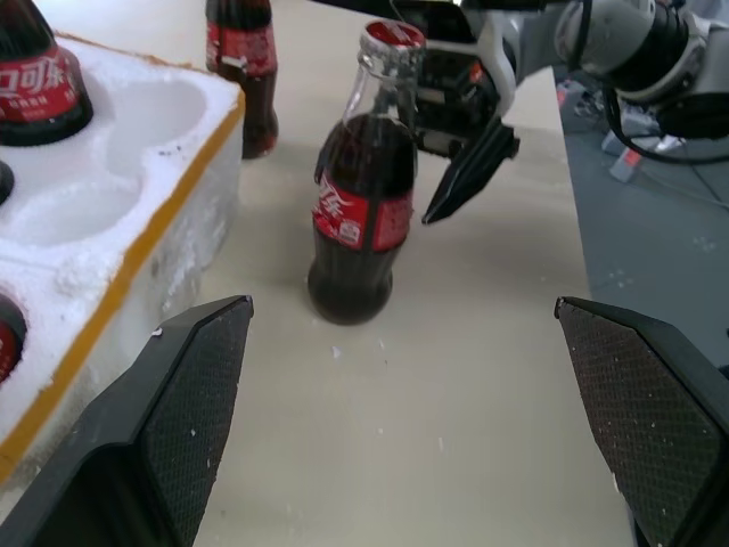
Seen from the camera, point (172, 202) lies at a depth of 9 in.
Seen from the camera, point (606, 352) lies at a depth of 3 in.
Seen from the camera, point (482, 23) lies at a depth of 10 in.
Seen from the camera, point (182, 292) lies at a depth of 10 in.
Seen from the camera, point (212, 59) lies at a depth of 13 in.
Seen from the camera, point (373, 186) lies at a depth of 8 in.
